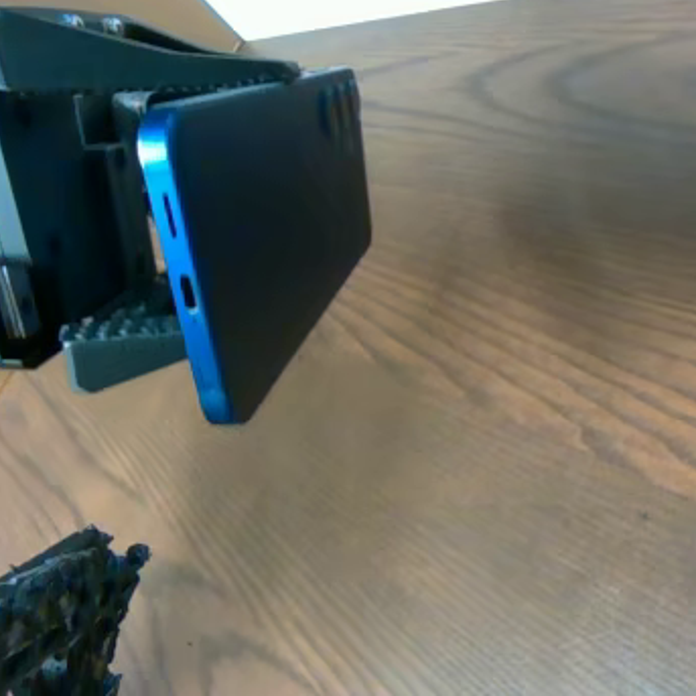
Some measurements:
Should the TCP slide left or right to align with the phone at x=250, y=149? left
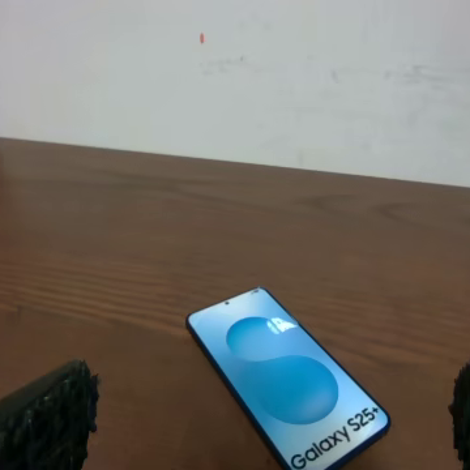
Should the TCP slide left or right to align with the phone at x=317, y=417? right
